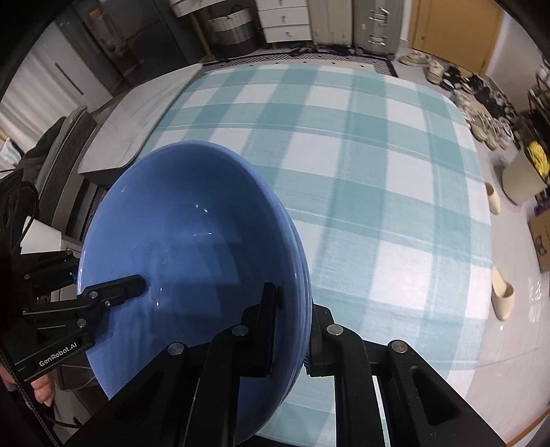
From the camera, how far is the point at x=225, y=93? Roughly 14.7 in
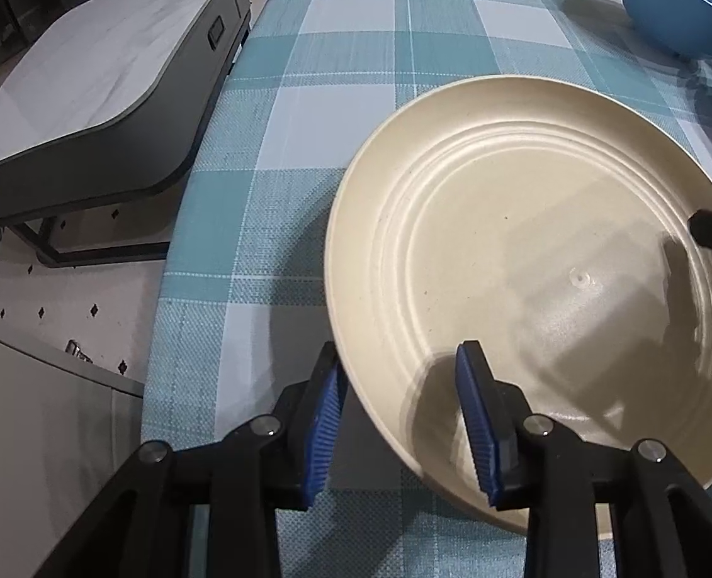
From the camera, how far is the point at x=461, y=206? Roughly 6.1 in
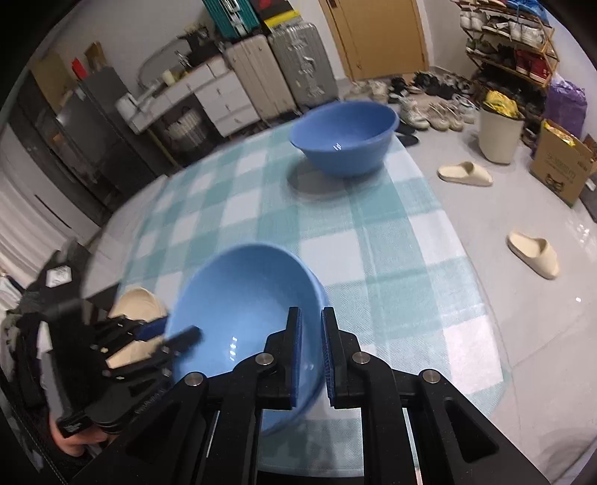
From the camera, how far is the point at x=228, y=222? Roughly 15.2 in
